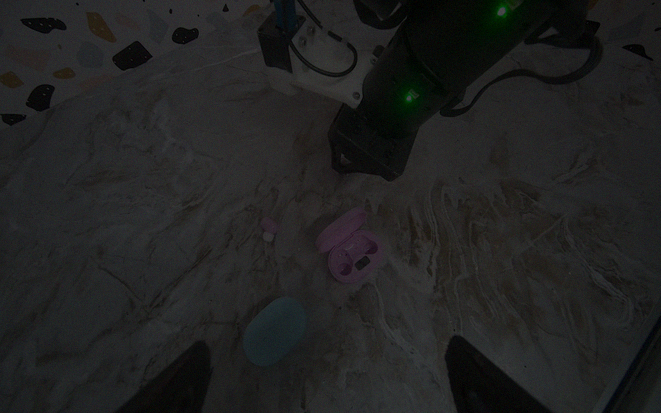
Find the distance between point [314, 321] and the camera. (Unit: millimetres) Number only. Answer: 230
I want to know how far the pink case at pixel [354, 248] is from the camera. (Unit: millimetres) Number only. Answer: 243
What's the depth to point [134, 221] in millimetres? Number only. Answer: 285
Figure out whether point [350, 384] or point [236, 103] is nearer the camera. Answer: point [350, 384]
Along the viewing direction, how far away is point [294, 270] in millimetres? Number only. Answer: 253
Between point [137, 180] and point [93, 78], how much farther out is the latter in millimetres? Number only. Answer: 102
